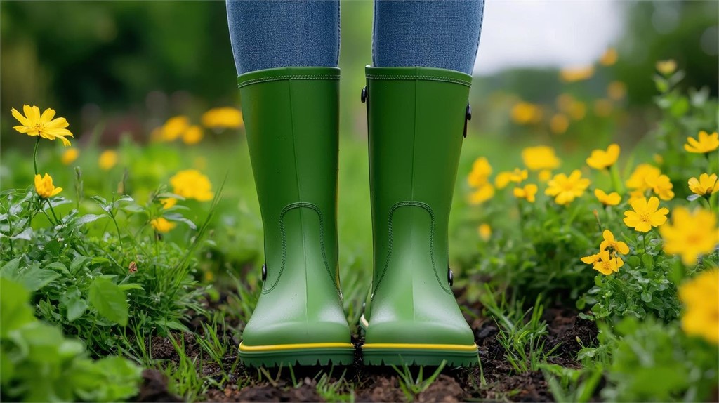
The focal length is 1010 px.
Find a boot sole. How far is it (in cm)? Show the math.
Pixel: (420, 354)
Edges: (363, 352), (478, 355)
Span in the image = sqrt((478 - 363)^2 + (355 - 352)^2) = 115 px
Actual span ≈ 11.5 cm
Distance = focal length * actual span / span in the image = 1010 * 11.5 / 115 = 101.0 cm
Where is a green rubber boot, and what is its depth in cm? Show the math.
Pixel: (295, 217)
Edges: (291, 69), (300, 364)
Span in the image = sqrt((300 - 291)^2 + (364 - 69)^2) = 295 px
Actual span ≈ 32.1 cm
Distance = focal length * actual span / span in the image = 1010 * 32.1 / 295 = 109.9 cm
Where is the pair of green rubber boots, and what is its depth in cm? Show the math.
Pixel: (397, 217)
Edges: (365, 364), (367, 68)
Span in the image = sqrt((367 - 365)^2 + (364 - 68)^2) = 296 px
Actual span ≈ 32.0 cm
Distance = focal length * actual span / span in the image = 1010 * 32.0 / 296 = 109.2 cm
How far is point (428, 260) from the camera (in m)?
1.099
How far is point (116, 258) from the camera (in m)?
1.130
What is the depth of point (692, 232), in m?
0.847
